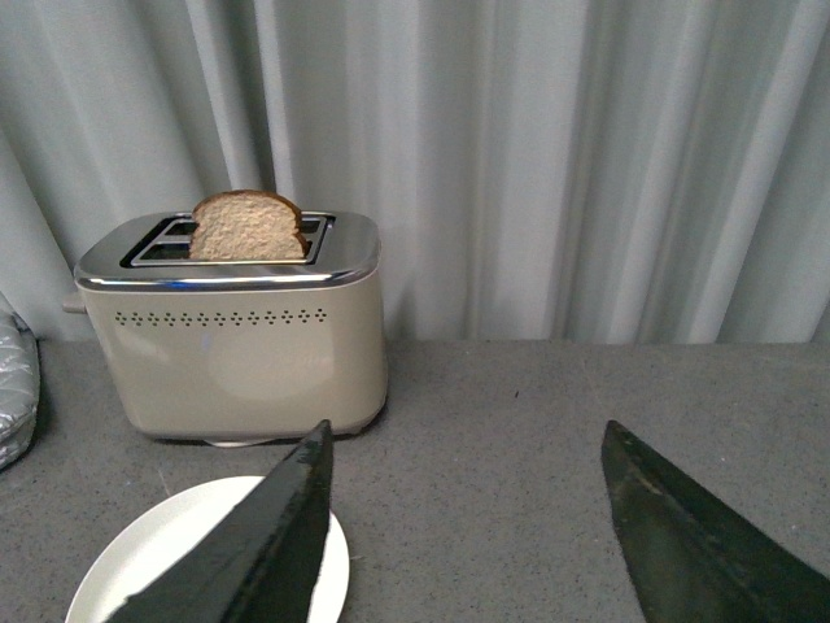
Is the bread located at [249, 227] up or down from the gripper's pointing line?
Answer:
down
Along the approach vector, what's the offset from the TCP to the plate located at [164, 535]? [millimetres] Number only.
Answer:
189
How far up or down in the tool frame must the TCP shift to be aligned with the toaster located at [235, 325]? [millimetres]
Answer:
144 down
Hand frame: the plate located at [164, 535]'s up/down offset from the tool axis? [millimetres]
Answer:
284 down
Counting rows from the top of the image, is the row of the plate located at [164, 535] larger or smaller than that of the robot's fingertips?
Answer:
larger
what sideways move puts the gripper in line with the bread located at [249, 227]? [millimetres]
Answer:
151 to the left
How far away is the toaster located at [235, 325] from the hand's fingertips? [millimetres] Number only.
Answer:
352
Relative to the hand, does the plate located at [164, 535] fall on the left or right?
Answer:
left
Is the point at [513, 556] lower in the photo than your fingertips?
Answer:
yes
